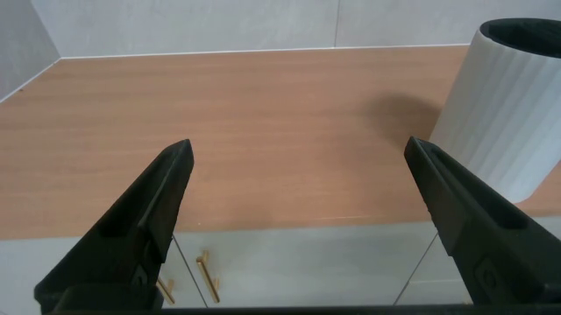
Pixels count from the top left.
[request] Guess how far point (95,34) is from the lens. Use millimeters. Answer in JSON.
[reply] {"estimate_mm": 760}
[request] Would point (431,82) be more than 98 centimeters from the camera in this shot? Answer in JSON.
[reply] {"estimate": false}
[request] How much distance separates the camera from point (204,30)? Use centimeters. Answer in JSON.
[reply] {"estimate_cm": 77.1}
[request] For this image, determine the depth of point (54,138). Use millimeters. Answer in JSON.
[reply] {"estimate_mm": 507}
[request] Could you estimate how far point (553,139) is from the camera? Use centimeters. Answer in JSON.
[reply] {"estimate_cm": 30.9}
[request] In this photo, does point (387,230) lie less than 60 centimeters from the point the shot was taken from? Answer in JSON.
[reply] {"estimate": true}
